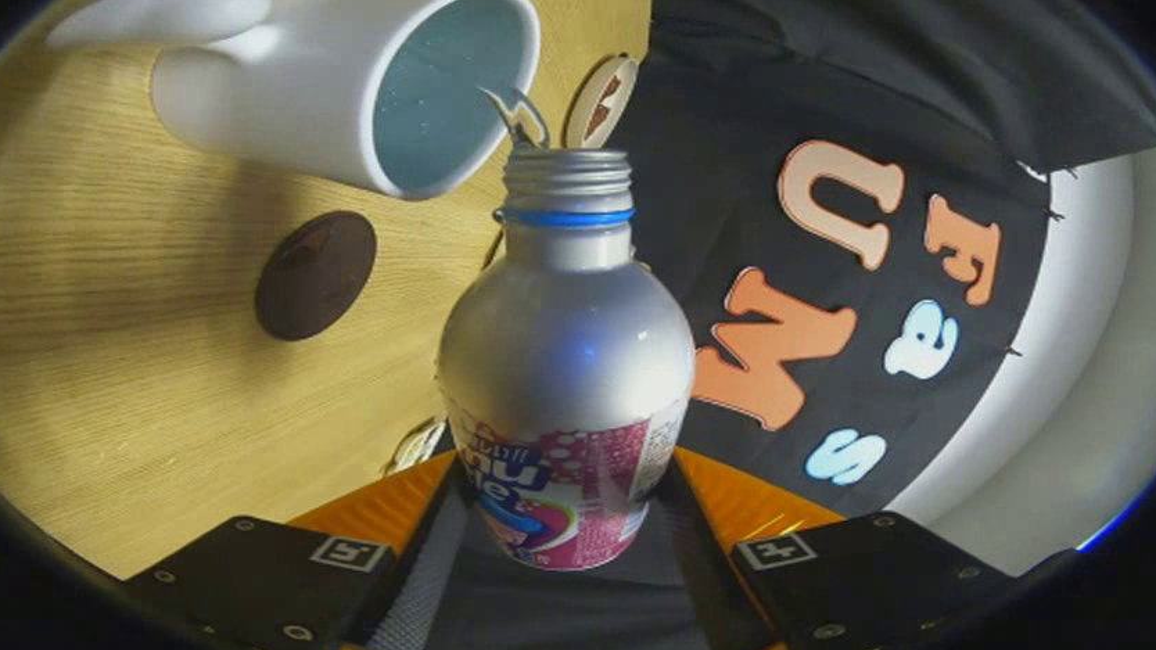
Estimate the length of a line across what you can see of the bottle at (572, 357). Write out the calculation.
Real span ≈ 5.6 cm
Opposite edges: (450, 317), (689, 397)
Span in the image = √((689 − 450)² + (397 − 317)²) = 252 px
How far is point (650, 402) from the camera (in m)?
0.102
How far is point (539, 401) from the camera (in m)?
0.096
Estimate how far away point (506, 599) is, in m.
0.737
